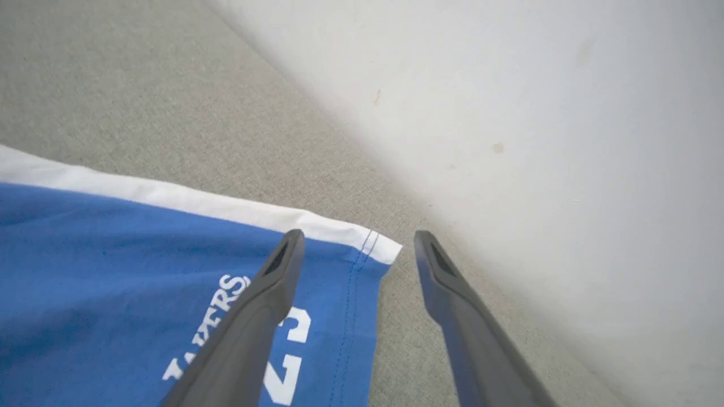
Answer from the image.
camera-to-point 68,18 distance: 226 millimeters
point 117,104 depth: 185 millimeters
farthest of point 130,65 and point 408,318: Point 130,65
